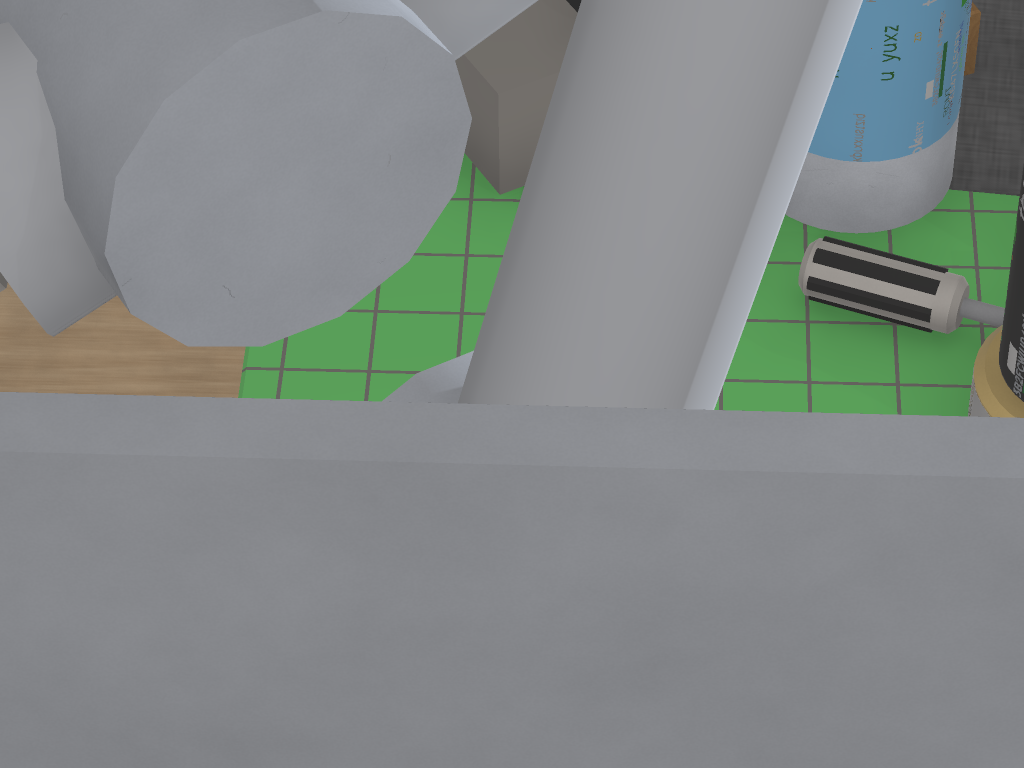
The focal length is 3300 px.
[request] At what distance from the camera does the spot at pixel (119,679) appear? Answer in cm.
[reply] 84.0 centimeters.
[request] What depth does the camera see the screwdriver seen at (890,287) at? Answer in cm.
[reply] 135.4 centimeters.
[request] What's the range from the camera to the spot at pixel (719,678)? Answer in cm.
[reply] 82.9 centimeters.
